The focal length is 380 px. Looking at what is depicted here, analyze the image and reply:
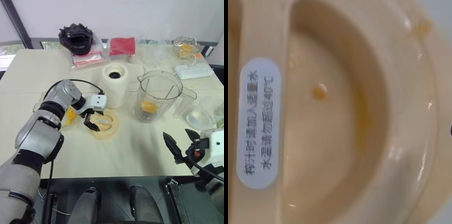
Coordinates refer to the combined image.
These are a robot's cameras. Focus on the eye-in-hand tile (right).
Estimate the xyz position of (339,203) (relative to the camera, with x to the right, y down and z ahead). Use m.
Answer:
(-0.001, 0.028, 0.117)

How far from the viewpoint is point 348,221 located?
4.51 inches

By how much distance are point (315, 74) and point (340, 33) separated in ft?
0.051

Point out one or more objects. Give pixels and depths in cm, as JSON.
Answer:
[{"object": "pale-yellow round lid", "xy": [258, 117], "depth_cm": 10.8}]

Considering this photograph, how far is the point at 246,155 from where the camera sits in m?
0.107

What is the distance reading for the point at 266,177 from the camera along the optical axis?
10.8 cm

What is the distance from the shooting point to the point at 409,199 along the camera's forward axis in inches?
4.68

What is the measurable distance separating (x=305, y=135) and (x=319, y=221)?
0.027m

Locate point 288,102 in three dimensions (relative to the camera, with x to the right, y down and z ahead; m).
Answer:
(-0.017, -0.003, 0.123)

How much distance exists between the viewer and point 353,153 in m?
0.124

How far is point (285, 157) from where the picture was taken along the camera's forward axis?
0.395ft

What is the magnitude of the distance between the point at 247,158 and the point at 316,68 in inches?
1.50

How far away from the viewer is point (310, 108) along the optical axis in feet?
0.404

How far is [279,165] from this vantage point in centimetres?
11.0
